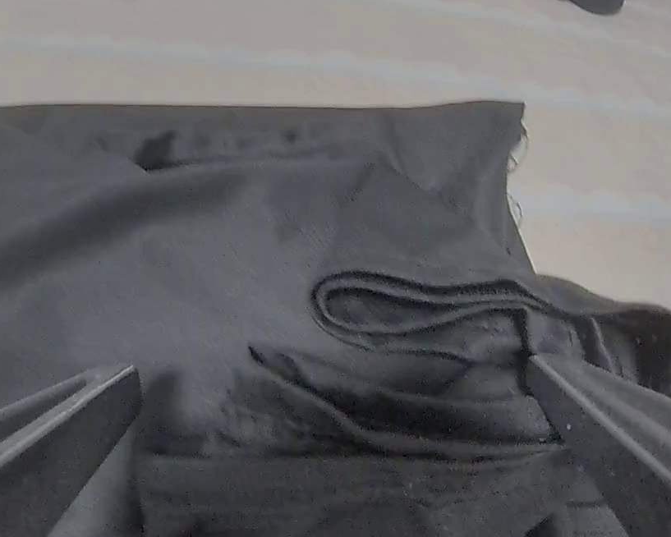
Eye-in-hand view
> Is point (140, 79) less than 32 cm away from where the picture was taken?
yes
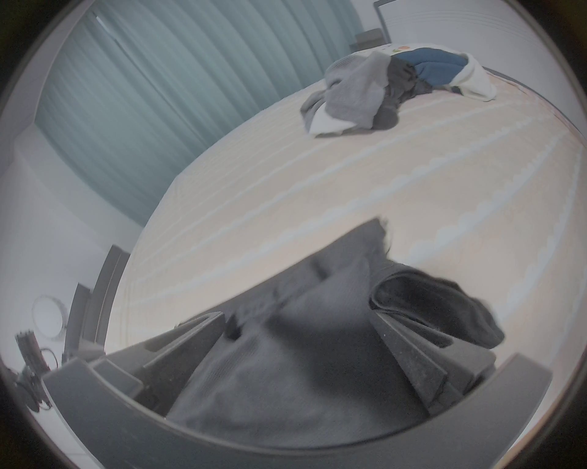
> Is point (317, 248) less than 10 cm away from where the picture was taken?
no
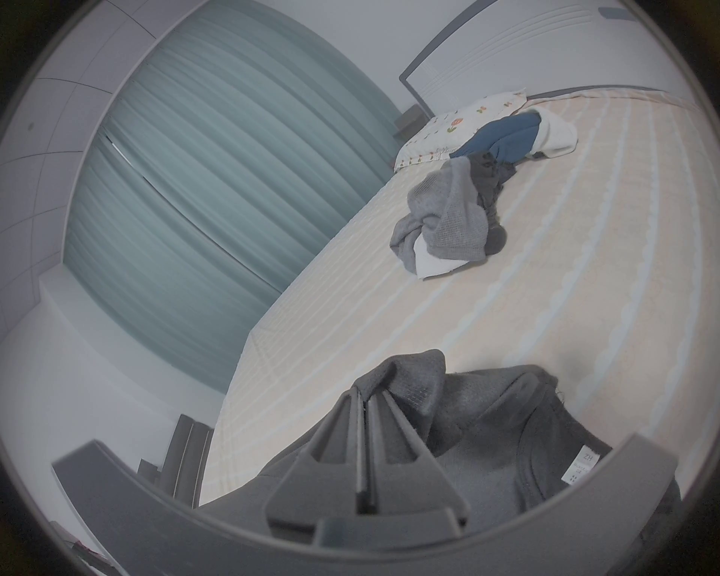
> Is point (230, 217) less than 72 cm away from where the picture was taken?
no
